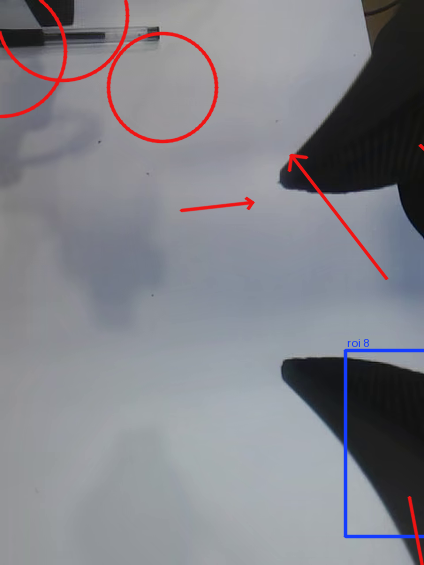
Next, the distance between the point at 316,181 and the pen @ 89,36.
28.2 cm.
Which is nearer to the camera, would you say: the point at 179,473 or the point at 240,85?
The point at 179,473.
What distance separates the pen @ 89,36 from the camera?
31.8 cm.
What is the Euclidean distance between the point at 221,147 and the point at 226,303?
11.1 cm.
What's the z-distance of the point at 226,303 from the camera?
28.5 cm.
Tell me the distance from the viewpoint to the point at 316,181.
10.8 cm.
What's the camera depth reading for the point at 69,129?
30.3 cm.
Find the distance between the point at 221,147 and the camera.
30.8 cm.
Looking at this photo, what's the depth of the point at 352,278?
29.4 cm.
